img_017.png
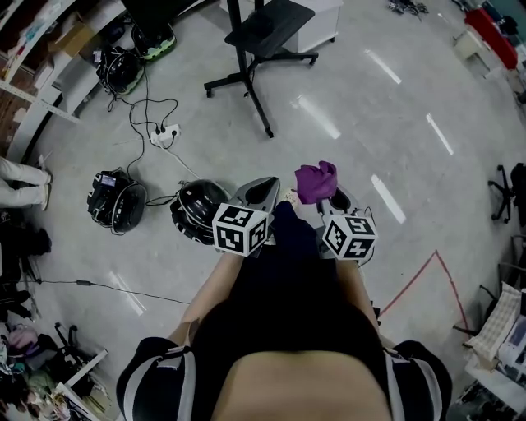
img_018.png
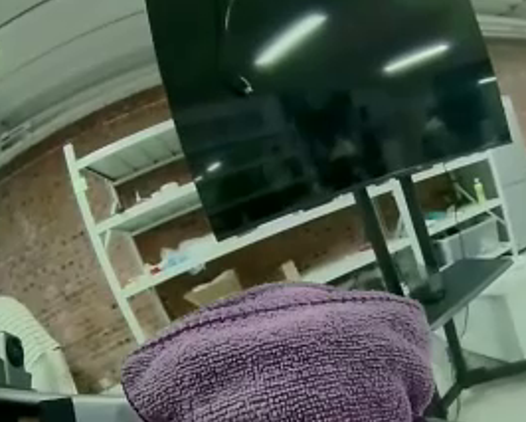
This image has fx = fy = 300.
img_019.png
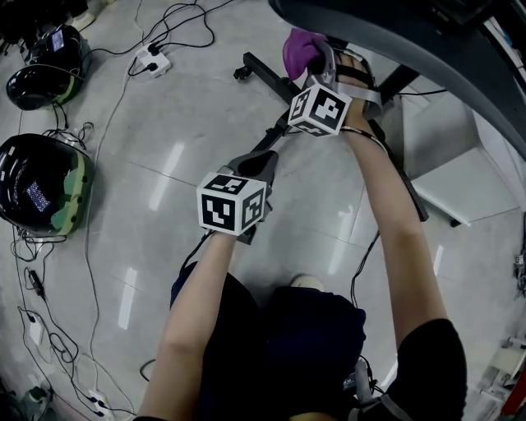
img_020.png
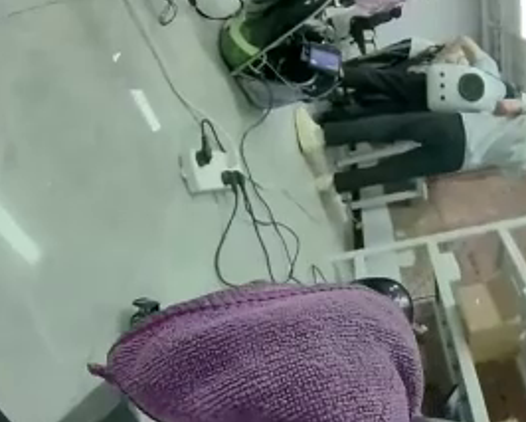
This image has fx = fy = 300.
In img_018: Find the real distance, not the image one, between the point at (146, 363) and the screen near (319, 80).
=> 83.4 cm
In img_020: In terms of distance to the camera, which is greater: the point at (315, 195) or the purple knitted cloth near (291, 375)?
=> the point at (315, 195)
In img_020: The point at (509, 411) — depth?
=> 101.2 cm
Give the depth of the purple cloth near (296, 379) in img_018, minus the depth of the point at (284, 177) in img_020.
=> -121.0 cm
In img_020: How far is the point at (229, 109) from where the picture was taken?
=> 96.3 cm
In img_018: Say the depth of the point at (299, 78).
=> 79.5 cm
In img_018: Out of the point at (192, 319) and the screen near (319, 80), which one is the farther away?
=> the screen near (319, 80)
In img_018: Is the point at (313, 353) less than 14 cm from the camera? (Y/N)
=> Y
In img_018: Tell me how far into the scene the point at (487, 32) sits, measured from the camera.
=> 284.0 cm
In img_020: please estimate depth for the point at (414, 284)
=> 199.3 cm
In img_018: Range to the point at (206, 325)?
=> 10.6 cm
